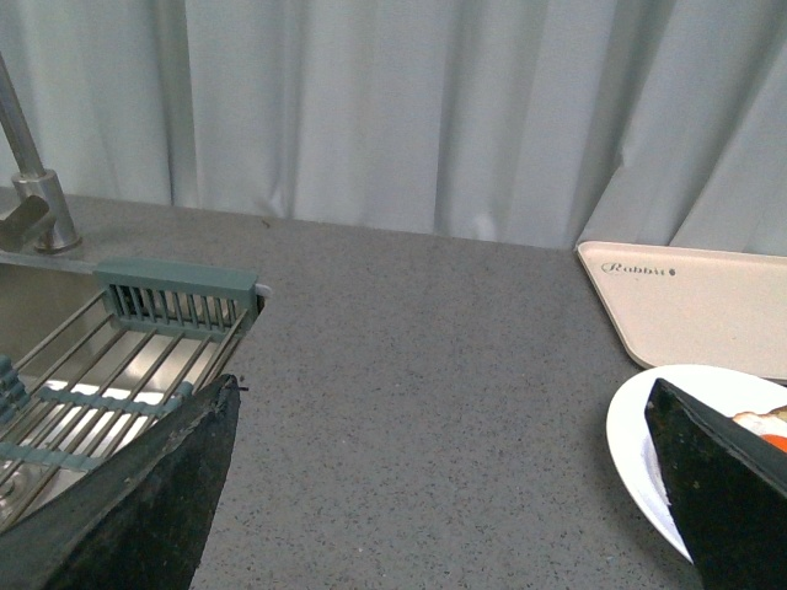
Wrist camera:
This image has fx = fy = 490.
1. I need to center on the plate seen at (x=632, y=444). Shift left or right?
right
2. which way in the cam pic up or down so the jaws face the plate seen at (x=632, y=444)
down
